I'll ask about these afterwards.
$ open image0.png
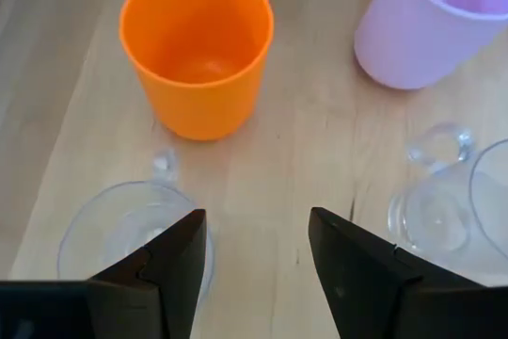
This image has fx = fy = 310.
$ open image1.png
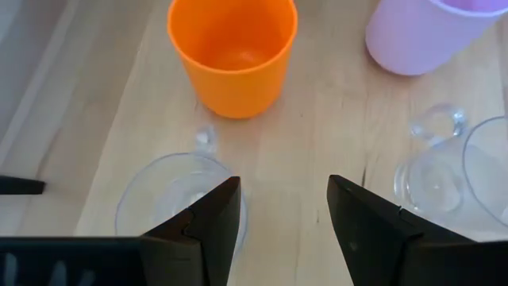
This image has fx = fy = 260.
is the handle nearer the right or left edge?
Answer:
Right.
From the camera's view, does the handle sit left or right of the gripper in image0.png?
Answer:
Right.
